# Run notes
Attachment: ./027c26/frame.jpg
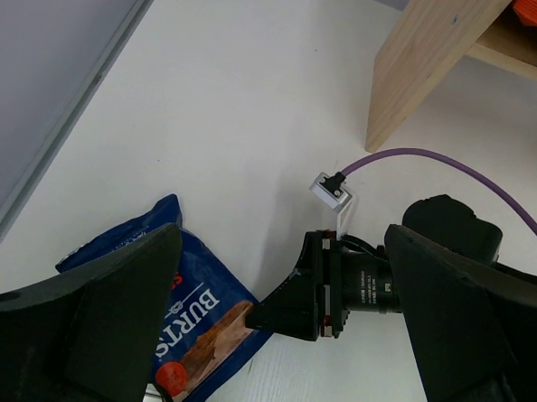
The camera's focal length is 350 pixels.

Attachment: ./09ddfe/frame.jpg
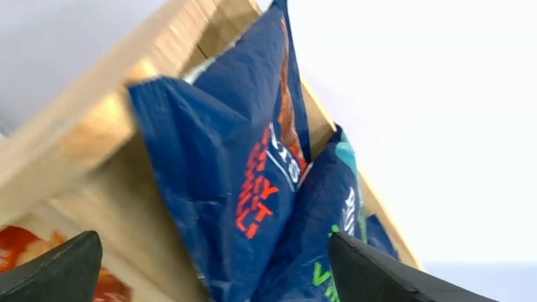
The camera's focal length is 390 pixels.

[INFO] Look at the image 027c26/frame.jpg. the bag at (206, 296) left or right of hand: left
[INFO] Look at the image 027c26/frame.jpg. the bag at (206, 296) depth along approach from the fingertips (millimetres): 67
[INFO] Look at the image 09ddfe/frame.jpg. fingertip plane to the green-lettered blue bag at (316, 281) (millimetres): 28
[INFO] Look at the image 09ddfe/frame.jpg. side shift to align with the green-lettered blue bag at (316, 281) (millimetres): right by 57
